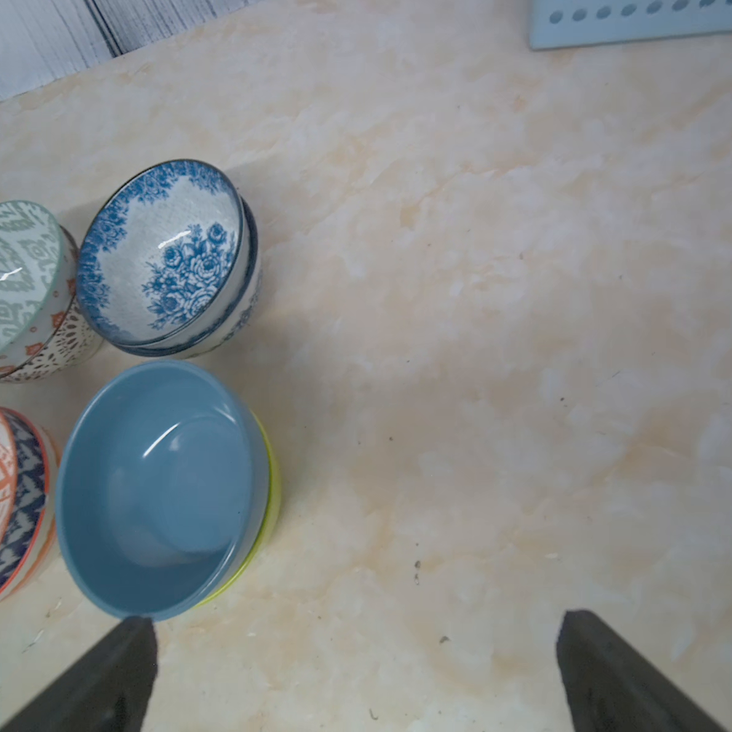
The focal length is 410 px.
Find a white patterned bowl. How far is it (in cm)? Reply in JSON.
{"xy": [161, 264], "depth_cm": 29.9}
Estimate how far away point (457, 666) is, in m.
0.21
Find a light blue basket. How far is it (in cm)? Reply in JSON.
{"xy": [571, 18], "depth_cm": 27.8}
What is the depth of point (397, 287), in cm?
27.6
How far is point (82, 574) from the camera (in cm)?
19.9
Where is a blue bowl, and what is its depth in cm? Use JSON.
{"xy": [165, 464], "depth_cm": 24.6}
